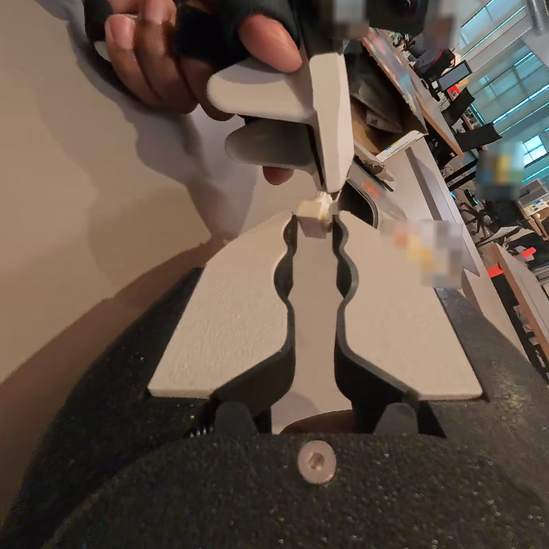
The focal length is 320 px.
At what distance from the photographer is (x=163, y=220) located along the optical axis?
0.565 feet

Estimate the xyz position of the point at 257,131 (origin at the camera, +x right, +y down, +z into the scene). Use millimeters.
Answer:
(-8, -79, 171)

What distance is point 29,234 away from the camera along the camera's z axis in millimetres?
133

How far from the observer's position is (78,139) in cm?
16.0

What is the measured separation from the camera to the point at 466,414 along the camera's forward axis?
0.060 m

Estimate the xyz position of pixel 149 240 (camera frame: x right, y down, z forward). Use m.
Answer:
(-0.058, -0.018, 0.163)

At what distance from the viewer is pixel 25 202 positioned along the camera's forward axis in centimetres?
13.6

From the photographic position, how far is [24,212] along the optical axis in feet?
0.444

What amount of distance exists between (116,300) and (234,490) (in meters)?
0.110

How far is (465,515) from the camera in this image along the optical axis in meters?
0.046

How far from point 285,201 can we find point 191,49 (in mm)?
120

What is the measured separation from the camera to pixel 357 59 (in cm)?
48.6

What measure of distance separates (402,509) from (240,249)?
7.5 cm

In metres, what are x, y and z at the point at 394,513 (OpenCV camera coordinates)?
(0.017, 0.032, 0.047)

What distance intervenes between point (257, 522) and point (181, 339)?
4.0 centimetres

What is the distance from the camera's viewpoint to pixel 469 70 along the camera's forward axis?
2.672 metres
